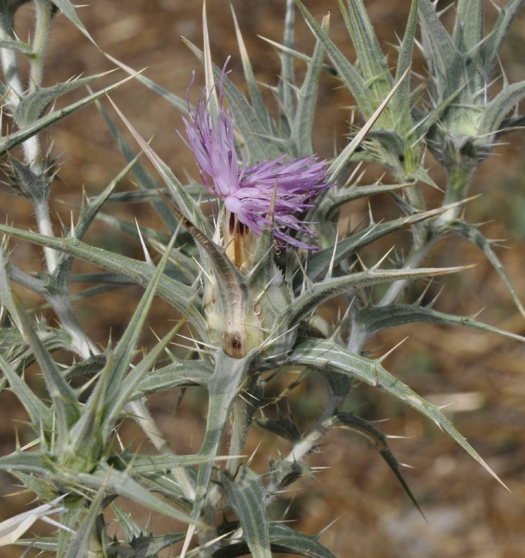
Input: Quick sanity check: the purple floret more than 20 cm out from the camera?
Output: No.
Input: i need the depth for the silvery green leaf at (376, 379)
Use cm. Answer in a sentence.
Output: The camera sees the silvery green leaf at (376, 379) at a depth of 12.9 cm.
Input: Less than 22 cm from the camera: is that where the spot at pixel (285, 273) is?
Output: Yes.
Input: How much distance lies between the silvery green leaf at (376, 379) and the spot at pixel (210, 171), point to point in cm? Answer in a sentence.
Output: The Euclidean distance from the silvery green leaf at (376, 379) to the spot at pixel (210, 171) measures 3.9 cm.
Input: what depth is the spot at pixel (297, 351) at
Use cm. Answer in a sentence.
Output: The spot at pixel (297, 351) lies at roughly 14.0 cm from the camera.
